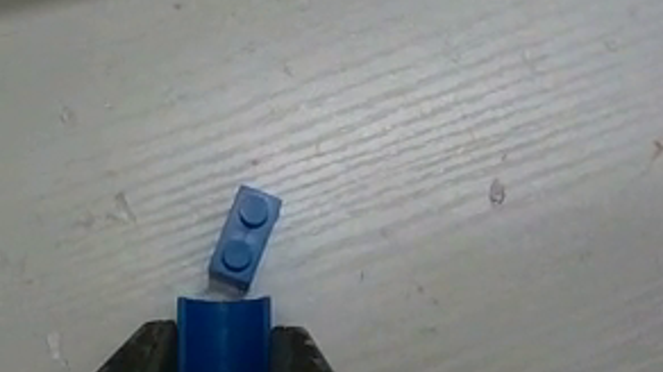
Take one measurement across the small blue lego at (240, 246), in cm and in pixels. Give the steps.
Physical size: about 1.7 cm
Opposite edges: (226, 283), (262, 190)
Size in the image = sqrt((262 - 226)^2 + (283 - 190)^2) = 100 px
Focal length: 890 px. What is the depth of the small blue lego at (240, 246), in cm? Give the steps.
Depth = focal length * physical size / size in the image = 890 * 1.7 / 100 = 15.1 cm
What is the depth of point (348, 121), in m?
0.164
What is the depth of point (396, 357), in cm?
15.6
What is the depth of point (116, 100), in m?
0.163
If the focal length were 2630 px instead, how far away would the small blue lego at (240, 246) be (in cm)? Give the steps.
Depth = focal length * physical size / size in the image = 2630 * 1.7 / 100 = 44.7 cm
